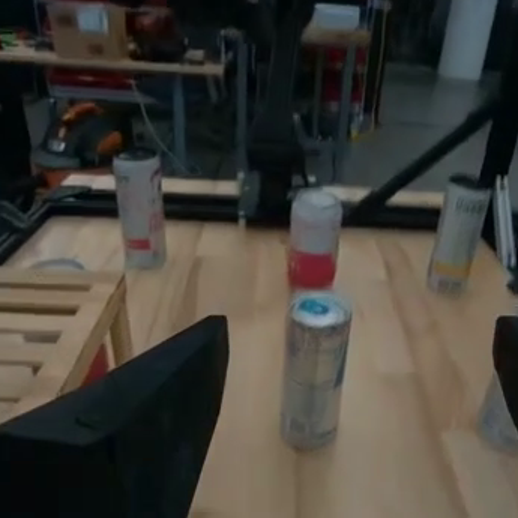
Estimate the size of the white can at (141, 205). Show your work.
Physical size ≈ 16.3 cm
Endpoints: (134, 149), (149, 268)
Apparent size = √((149 - 134)² + (268 - 149)²) = 120 px
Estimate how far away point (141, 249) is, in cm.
66.1
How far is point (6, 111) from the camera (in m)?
2.795
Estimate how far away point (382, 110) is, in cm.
520.3
